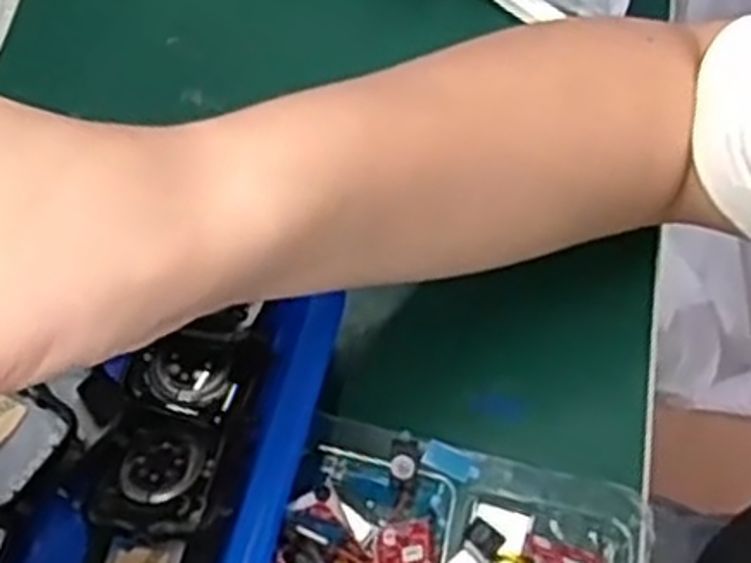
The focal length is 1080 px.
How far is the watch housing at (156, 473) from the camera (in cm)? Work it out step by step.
Opposite edges: (100, 462), (215, 486)
Real size ~ 3.4 cm
Size in the image = sqrt((215 - 100)**2 + (486 - 462)**2) = 117 px
Depth = focal length * real size / size in the image = 1080 * 3.4 / 117 = 31.4 cm
